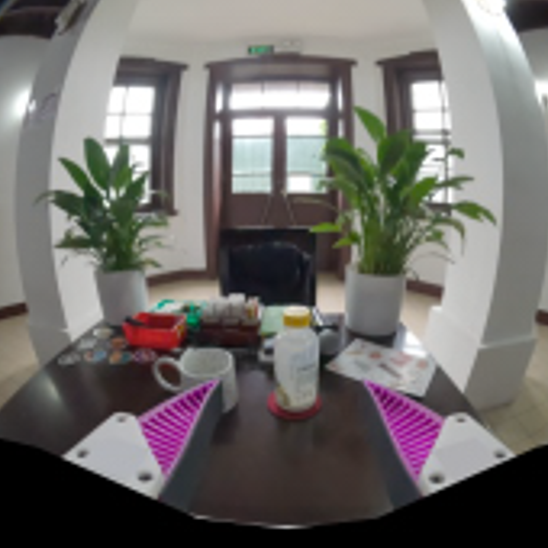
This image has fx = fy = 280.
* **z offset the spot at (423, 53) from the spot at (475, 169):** 110 cm.
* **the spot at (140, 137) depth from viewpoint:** 306 cm.
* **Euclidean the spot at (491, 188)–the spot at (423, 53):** 263 cm.
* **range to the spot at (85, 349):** 57 cm.
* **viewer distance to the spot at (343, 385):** 48 cm.
